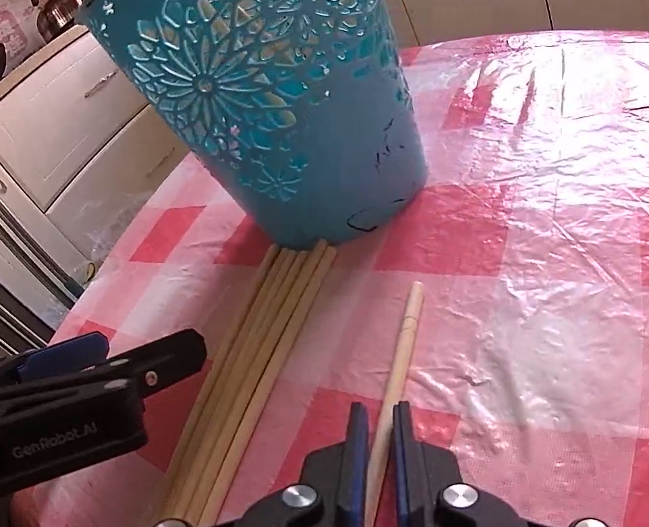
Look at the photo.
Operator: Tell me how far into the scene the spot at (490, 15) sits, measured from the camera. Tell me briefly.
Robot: 34.9 inches.
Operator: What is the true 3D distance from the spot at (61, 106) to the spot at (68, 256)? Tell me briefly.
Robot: They're about 16.9 inches apart.
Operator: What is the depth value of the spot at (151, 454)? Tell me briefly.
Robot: Depth: 6.5 inches.
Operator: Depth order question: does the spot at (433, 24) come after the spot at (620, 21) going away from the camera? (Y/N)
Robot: Y
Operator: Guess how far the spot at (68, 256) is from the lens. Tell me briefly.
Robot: Approximately 39.3 inches.
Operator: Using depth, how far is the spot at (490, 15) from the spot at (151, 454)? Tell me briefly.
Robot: Around 45.3 inches, point to point.
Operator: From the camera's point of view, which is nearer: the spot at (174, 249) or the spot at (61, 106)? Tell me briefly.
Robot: Looks like the spot at (174, 249).
